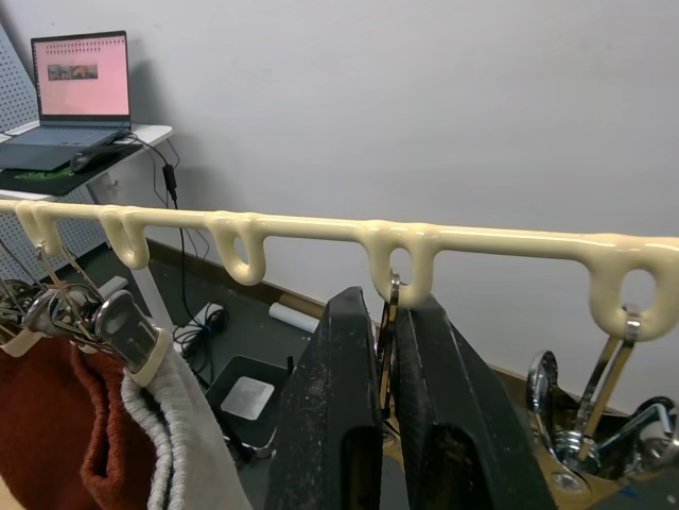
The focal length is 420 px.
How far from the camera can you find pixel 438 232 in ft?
0.258

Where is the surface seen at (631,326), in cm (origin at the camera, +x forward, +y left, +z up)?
(7.3, -5.2, -1.3)

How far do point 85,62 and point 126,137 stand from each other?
0.855 feet

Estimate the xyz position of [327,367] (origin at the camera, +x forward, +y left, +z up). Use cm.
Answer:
(6.8, 0.2, -1.9)

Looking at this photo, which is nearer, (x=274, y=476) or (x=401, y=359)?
(x=274, y=476)

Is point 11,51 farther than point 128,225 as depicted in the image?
Yes

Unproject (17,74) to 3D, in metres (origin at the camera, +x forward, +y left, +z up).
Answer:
(1.262, 1.000, 0.548)

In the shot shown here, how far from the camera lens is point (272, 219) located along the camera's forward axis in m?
0.094

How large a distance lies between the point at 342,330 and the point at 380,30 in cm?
78.3

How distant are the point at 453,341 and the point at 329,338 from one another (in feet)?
0.073

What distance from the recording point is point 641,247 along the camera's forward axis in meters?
0.069

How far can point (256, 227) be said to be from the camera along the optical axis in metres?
0.095

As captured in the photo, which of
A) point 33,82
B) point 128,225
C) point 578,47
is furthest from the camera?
point 33,82

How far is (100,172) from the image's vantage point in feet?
2.870

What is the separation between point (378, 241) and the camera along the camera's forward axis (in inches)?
3.25

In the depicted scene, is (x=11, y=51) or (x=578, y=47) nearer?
(x=578, y=47)

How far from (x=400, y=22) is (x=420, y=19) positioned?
0.122ft

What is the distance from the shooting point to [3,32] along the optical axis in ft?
4.021

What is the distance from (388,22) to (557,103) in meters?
0.318

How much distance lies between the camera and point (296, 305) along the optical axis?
4.104 feet

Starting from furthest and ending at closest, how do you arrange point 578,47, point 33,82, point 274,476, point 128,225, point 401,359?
point 33,82, point 578,47, point 128,225, point 401,359, point 274,476

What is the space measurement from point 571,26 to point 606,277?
2.268 feet

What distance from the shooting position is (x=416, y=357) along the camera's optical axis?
70 millimetres
